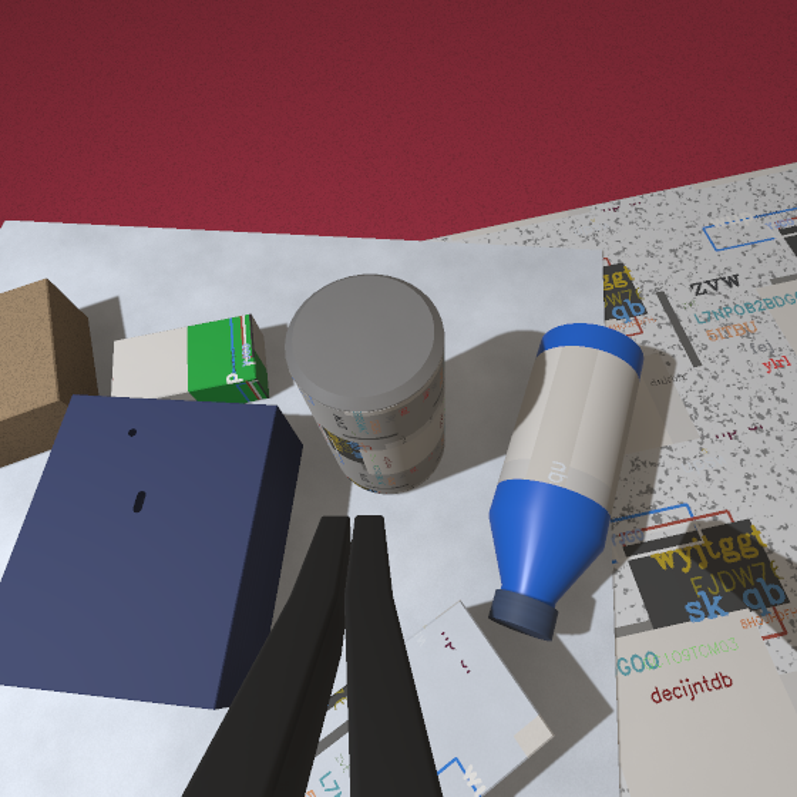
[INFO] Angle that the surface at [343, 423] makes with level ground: 90°
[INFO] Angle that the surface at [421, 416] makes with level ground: 90°
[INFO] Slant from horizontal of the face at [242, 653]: 90°
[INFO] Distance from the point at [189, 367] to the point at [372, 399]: 17.0 centimeters
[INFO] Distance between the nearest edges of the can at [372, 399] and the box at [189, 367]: 5.1 centimeters
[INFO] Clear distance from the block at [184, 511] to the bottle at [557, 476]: 11.1 centimeters
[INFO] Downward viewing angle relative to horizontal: 64°
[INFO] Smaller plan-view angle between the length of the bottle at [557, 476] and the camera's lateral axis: 70°
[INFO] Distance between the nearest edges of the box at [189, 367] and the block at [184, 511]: 0.6 centimeters
